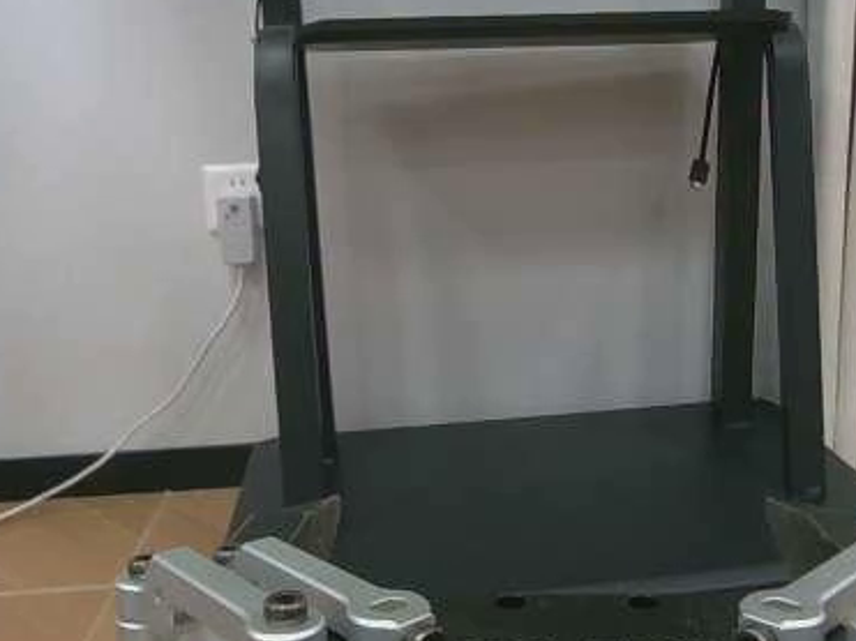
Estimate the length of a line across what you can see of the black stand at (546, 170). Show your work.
Actual span ≈ 54.8 cm
Edge pixels: (261, 170), (813, 170)
Span in pixels = 813 − 261 = 552 px
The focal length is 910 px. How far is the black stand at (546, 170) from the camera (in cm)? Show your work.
Depth = focal length × actual span / span in pixels = 910 × 54.8 / 552 = 90.3 cm
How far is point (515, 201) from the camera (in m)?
1.156
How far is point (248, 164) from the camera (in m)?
1.097
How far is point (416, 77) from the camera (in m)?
1.102
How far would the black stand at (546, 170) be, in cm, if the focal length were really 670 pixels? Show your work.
Depth = focal length × actual span / span in pixels = 670 × 54.8 / 552 = 66.5 cm
